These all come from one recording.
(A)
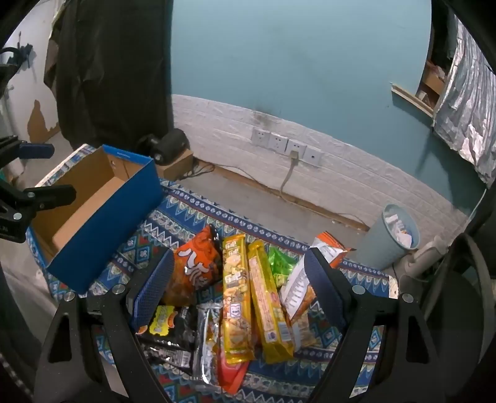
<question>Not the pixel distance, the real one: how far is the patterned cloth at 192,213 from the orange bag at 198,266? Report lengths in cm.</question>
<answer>approx. 15.5 centimetres</answer>
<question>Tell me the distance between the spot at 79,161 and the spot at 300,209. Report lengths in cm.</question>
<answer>approx. 95.7 centimetres</answer>
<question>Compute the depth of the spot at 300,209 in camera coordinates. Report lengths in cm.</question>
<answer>approx. 96.2 centimetres</answer>
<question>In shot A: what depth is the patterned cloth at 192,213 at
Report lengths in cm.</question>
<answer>approx. 41.3 centimetres</answer>
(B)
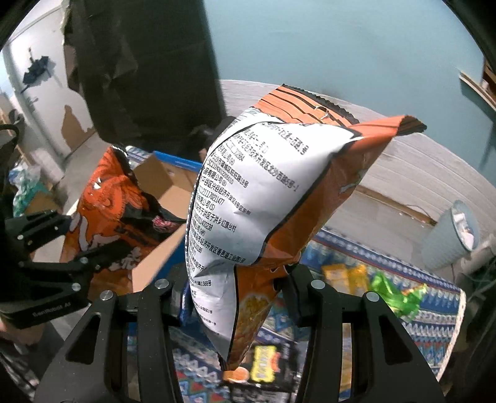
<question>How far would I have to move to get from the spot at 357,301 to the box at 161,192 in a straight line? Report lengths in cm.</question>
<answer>approx. 47.1 centimetres</answer>
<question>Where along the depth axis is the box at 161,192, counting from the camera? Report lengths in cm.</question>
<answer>approx. 45.8 centimetres</answer>
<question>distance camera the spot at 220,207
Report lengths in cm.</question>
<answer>approx. 6.0 centimetres</answer>
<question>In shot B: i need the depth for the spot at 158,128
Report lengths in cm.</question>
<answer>approx. 68.7 centimetres</answer>
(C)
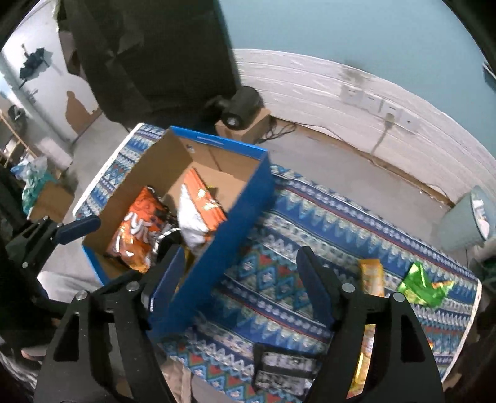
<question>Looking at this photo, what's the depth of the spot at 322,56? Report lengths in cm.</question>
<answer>approx. 50.1 centimetres</answer>
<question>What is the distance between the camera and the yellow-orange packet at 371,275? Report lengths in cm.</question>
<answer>approx. 23.2 centimetres</answer>
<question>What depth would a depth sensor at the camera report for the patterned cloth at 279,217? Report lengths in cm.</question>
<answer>approx. 31.4 centimetres</answer>
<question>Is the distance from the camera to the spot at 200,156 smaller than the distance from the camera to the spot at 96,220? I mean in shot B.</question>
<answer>no</answer>
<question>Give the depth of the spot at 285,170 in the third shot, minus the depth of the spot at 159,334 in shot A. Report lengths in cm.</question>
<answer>15.9 centimetres</answer>
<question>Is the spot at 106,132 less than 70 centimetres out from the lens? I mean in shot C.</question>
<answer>no</answer>
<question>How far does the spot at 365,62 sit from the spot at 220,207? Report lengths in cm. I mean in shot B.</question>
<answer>approx. 70.5 centimetres</answer>
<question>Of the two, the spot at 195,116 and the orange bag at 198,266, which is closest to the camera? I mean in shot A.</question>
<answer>the orange bag at 198,266</answer>
